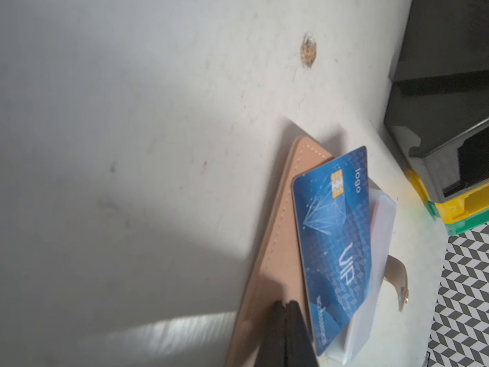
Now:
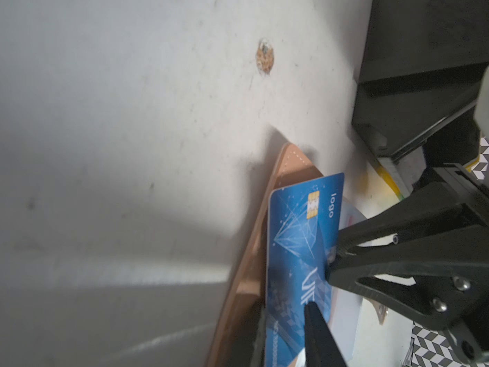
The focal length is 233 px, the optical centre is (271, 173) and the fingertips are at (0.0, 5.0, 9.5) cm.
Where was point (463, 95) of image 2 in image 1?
out of view
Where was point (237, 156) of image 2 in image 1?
[277, 144]
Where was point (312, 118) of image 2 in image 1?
[346, 113]
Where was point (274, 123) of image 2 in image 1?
[312, 115]
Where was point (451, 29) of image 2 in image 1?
out of view
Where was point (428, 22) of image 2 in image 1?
[472, 21]
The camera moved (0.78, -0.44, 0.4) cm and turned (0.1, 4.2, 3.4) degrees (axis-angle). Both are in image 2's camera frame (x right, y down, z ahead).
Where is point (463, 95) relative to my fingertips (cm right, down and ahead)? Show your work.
Same point in image 1: out of view, so can't triangulate
Depth ≈ 13.0 cm
Right of the camera ≈ 10.7 cm
Down from the camera ≈ -4.2 cm
Offset = (right, down, depth) - fingertips = (10.7, -4.2, 13.0) - (0.0, 5.0, 9.5) = (10.7, -9.2, 3.5) cm
If I closed now, would that point be between the fingertips? no
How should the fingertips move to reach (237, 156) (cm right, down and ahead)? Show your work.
Same point in image 1: (277, 144)
Lens distortion: small
With the camera's turn undone = (277, 144) rotated by (-0.1, -4.2, -3.4) degrees = (258, 145)
Shift in x = 258 - 237 = 21 px
Pixels from centre = 258 - 271 = -13 px
Depth = (focal length * move right - pixels from centre * move ahead) / shift = (233 * 0.78 - (-13) * 0.4) / 21 = (181.74 - (-5.2)) / 21 = 186.94 / 21 = 8.9 cm
Right of the camera = (x - centre x) * depth / focal length = (237 - 271) * 8.9 / 233 = -1.3 cm
Down from the camera = (y - centre y) * depth / focal length = (156 - 173) * 8.9 / 233 = -0.6 cm
Offset = (right, down, depth) - fingertips = (-1.3, -0.6, 8.9) - (0.0, 5.0, 9.5) = (-1.3, -5.6, -0.6) cm
If I closed now, would that point be between the fingertips? no
